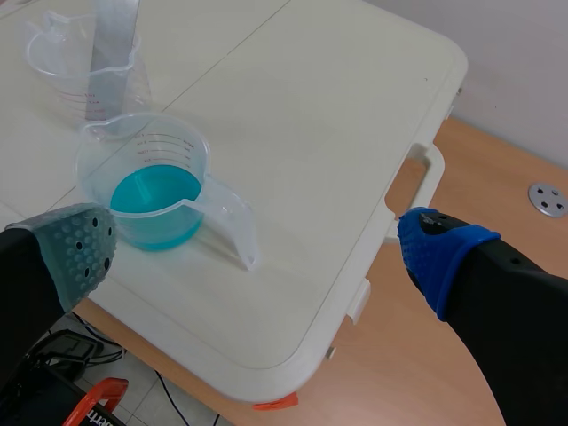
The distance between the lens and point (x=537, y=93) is 65 cm.
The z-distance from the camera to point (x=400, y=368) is 49 cm.
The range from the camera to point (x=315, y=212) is 35 cm.
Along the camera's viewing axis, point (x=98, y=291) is 29 cm out.
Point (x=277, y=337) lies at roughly 29 cm from the camera.
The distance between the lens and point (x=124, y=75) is 30 cm.
